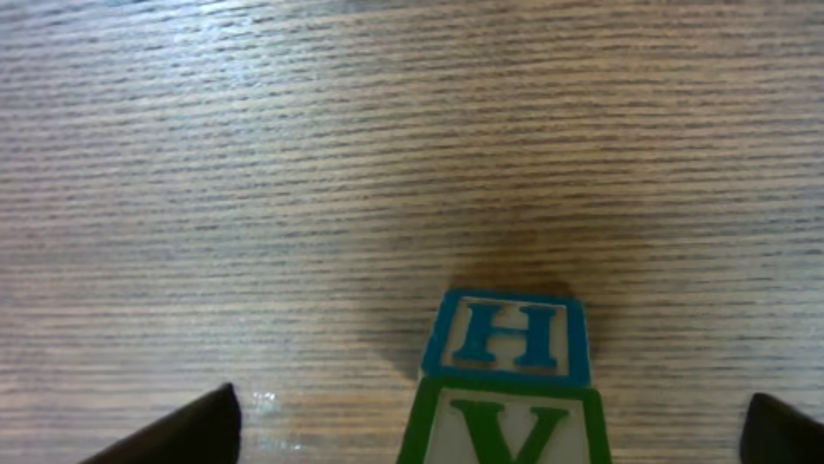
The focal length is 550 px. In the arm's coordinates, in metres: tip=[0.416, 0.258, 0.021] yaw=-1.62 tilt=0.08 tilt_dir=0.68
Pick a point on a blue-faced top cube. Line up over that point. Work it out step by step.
Blue-faced top cube: at (508, 337)
Going straight down, the gripper lands at: (497, 325)
Offset right in the picture: about 0.003 m
Offset up in the picture: about 0.009 m, ignoring height (the point only appears below the landing spot because of the viewpoint)
Picture right, in the arm's axes = (cos(yaw), sin(yaw)) = (cos(-1.62), sin(-1.62)) = (-0.049, -0.999)
Picture up, in the arm's axes = (-sin(yaw), cos(yaw)) = (0.999, -0.049)
Move = offset right * picture right + offset up * picture up = 0.003 * (-0.049, -0.999) + 0.009 * (0.999, -0.049) = (0.009, -0.003) m
Target = tip + move = (0.416, 0.258) + (0.009, -0.003) = (0.425, 0.255) m
Length of the move = sqrt(0.009^2 + (-0.003)^2) = 0.009 m
Lined up already (within 0.02 m)? 0.009 < 0.02, so yes
